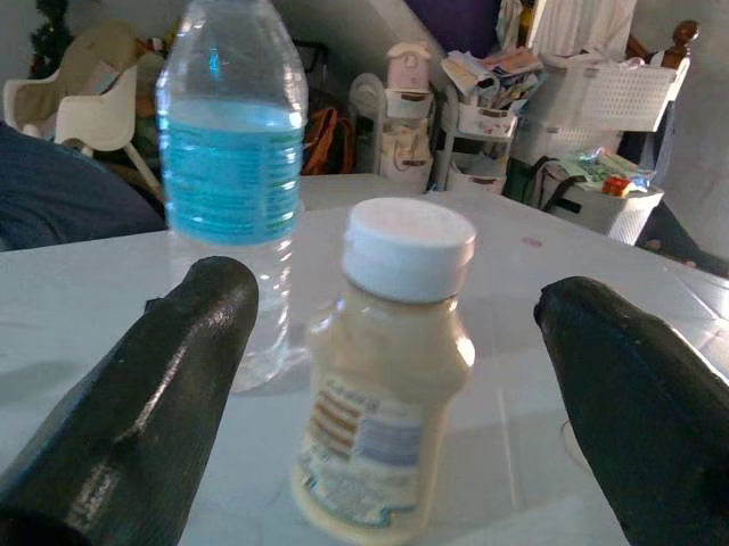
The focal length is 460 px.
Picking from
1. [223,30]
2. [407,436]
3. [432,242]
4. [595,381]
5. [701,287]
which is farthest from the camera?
[701,287]

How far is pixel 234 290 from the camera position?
0.089 meters

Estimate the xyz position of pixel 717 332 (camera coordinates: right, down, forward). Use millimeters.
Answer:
(309, 55, 398)

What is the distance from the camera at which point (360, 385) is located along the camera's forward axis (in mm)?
148

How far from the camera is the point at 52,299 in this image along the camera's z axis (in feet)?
1.016

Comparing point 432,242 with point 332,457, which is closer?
point 432,242

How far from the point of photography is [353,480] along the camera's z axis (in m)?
0.164

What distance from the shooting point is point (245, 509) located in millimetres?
193

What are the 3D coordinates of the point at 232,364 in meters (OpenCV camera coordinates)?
(-0.025, 0.018, 0.089)

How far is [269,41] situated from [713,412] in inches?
7.39

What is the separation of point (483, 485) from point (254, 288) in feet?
0.577

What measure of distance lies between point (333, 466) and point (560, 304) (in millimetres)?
110

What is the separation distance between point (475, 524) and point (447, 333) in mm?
110

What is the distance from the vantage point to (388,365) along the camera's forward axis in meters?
0.143

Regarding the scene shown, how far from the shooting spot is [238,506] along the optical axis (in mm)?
194

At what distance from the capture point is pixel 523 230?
1.888ft

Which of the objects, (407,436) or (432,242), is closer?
(432,242)

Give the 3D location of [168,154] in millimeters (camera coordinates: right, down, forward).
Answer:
(-84, -50, 200)

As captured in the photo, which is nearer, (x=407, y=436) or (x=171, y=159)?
(x=407, y=436)

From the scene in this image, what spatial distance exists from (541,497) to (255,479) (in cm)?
13.5

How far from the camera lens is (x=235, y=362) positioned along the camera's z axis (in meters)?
0.091

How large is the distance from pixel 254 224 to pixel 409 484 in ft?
0.405

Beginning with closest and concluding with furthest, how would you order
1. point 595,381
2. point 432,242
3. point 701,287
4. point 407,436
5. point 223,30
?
point 595,381, point 432,242, point 407,436, point 223,30, point 701,287
